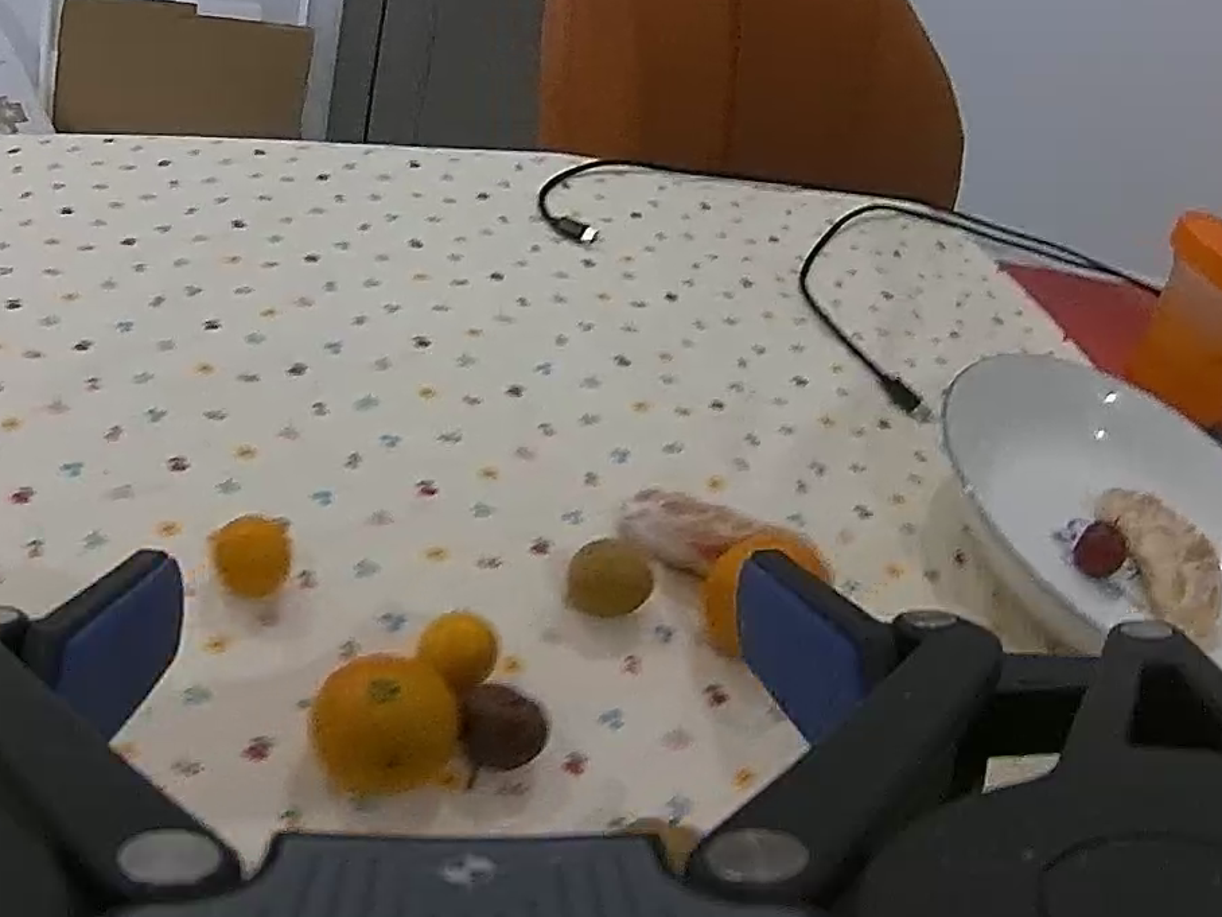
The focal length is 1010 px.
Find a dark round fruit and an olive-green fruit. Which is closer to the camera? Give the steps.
Dark round fruit: at (506, 727), depth ≈ 25.4 cm
Olive-green fruit: at (610, 576), depth ≈ 30.9 cm
Compare the depths: 25.4 < 30.9
Answer: dark round fruit
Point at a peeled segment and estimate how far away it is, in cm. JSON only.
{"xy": [680, 529], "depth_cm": 33.2}
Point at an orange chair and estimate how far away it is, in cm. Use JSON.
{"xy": [744, 47], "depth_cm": 79.5}
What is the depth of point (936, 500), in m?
0.396
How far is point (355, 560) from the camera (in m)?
0.322
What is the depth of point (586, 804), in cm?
25.6
